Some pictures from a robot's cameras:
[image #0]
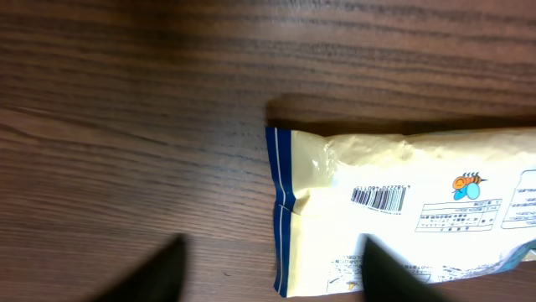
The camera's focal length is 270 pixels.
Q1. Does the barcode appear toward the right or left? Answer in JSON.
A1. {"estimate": "right"}

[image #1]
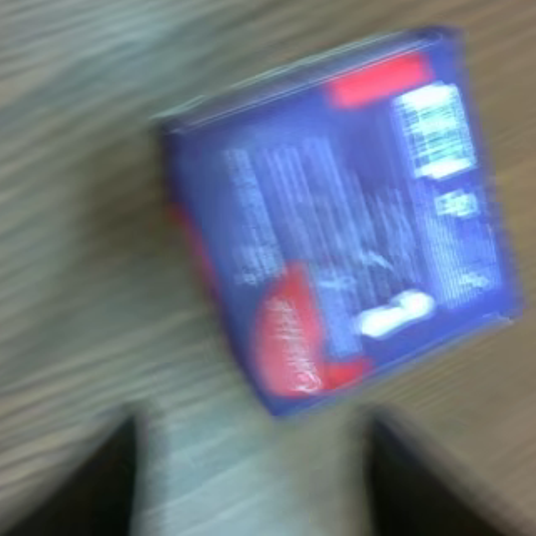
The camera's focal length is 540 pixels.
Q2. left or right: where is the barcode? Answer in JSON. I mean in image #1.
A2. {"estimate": "right"}

